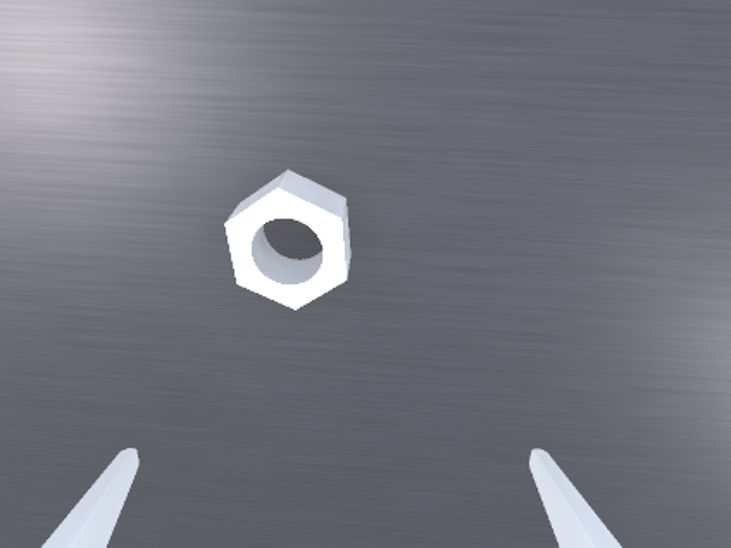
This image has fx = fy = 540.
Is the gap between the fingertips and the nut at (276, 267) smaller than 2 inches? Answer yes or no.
no
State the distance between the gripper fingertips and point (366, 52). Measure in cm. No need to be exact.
13 centimetres
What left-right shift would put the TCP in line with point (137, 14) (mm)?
left by 60 millimetres
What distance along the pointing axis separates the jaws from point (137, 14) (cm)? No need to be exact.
11 centimetres
